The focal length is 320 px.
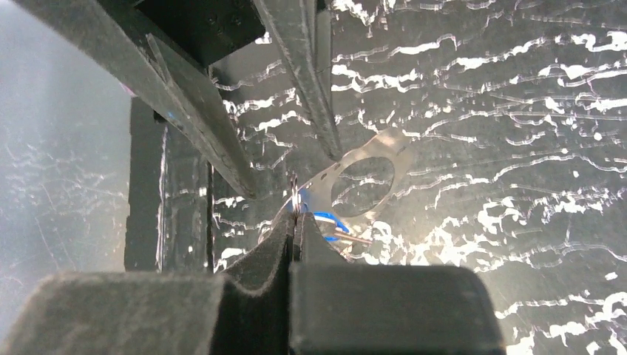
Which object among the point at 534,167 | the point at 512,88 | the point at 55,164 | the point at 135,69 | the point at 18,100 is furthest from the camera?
the point at 18,100

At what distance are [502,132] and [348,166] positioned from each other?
0.18m

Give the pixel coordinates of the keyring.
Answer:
(395, 148)

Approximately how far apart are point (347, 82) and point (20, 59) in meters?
0.61

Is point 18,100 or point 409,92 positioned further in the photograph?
point 18,100

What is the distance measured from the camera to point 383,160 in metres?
0.38

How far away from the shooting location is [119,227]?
0.43m

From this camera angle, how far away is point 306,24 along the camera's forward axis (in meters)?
0.11

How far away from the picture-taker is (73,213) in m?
0.46

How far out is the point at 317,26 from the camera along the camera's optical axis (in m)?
0.15

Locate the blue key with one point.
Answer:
(329, 220)

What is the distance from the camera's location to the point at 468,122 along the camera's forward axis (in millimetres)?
368

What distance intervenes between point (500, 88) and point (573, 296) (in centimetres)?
23.0

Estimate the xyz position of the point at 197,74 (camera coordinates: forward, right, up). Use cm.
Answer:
(14.6, -5.3, 4.9)

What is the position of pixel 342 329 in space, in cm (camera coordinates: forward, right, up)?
(3.0, 0.3, -1.4)

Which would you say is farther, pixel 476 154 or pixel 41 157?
pixel 41 157

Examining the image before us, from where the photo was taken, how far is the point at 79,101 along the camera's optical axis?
0.51 meters

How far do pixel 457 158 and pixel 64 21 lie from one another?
0.35 metres

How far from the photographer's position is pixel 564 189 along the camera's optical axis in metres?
0.33
